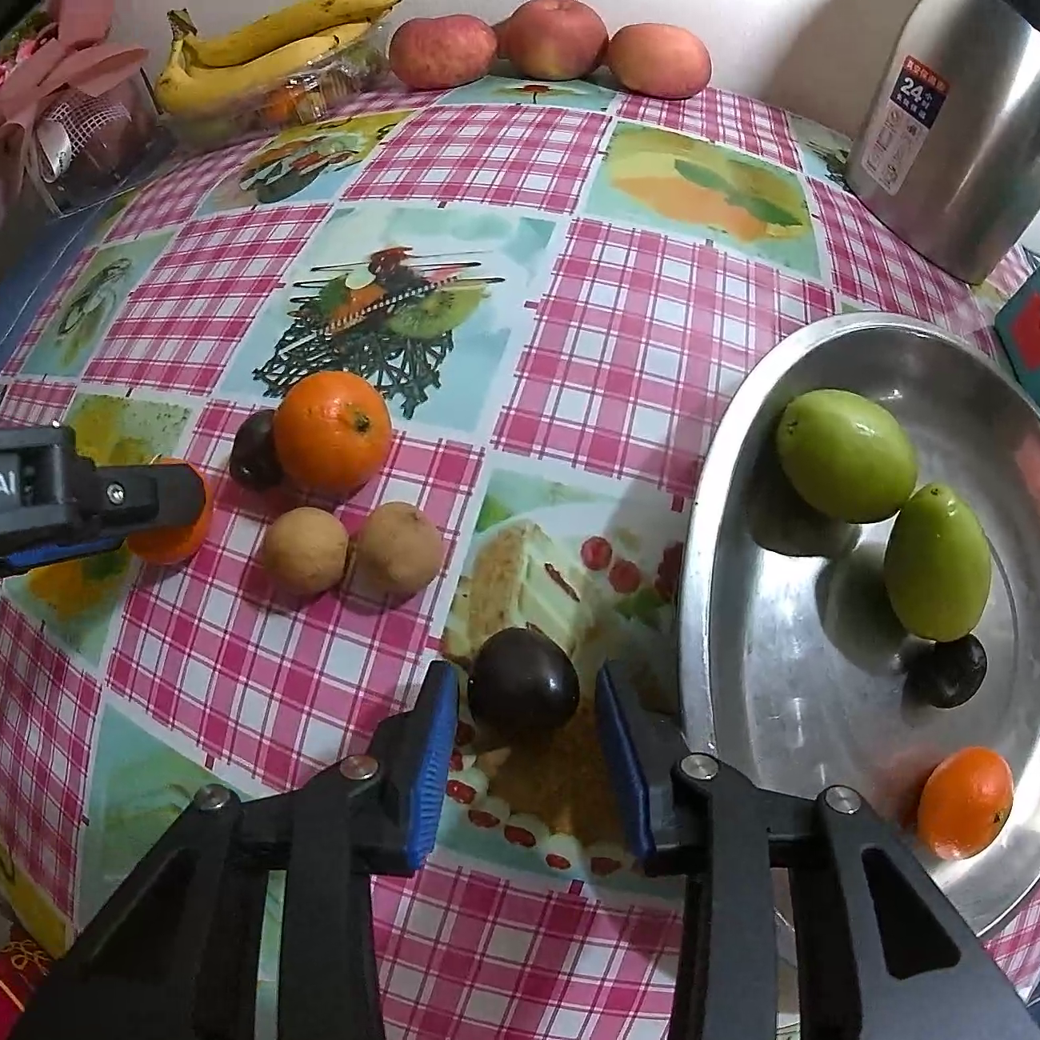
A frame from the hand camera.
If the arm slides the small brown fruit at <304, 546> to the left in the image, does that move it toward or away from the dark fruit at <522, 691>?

away from

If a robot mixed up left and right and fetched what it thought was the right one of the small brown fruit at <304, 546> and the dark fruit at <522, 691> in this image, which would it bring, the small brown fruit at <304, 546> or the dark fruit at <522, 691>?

the small brown fruit

